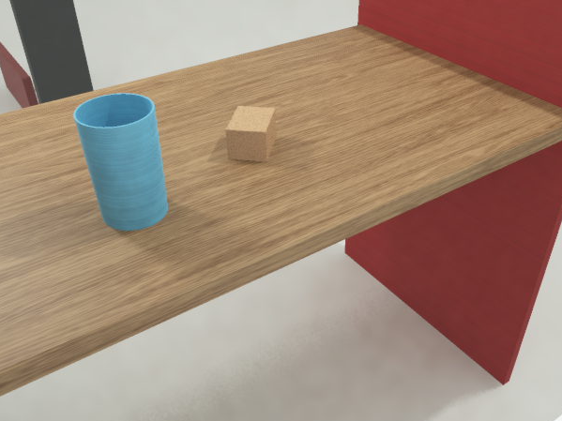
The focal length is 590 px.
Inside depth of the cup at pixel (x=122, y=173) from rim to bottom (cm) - 13.2 cm
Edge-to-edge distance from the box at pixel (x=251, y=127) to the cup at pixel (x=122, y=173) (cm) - 11.9 cm
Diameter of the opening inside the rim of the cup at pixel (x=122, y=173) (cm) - 8.1 cm
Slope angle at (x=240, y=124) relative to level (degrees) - 0°
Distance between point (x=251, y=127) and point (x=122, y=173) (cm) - 21.3 cm
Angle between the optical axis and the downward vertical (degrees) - 55°
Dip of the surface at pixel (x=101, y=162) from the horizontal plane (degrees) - 88°
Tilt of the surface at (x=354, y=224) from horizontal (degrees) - 89°
